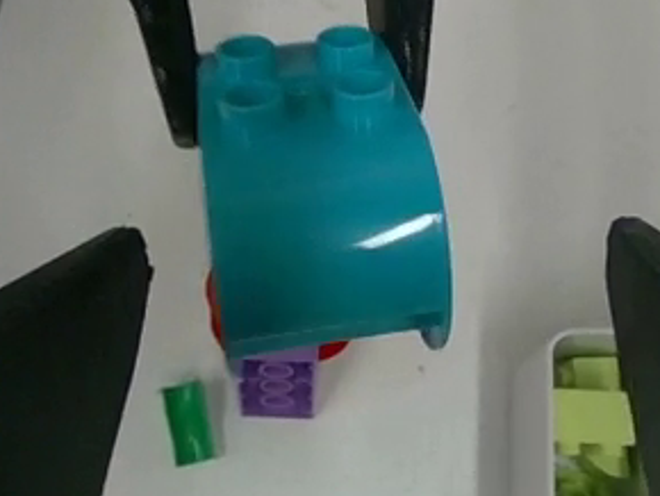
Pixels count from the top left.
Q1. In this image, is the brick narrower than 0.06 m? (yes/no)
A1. Yes

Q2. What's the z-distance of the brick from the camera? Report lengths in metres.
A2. 0.122 m

